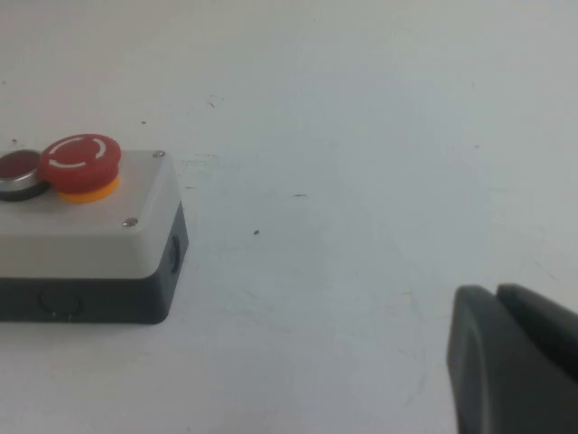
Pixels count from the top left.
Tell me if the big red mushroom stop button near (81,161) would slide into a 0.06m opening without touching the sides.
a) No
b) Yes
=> b) Yes
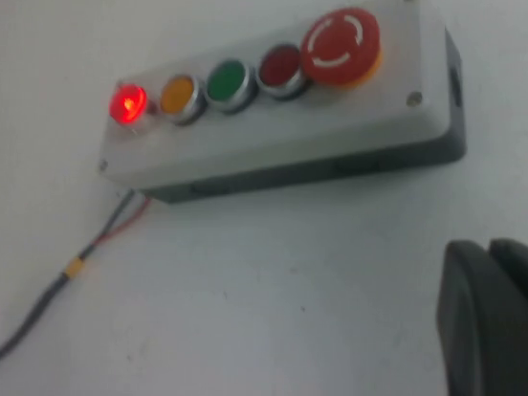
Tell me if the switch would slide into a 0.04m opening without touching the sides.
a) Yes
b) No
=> a) Yes
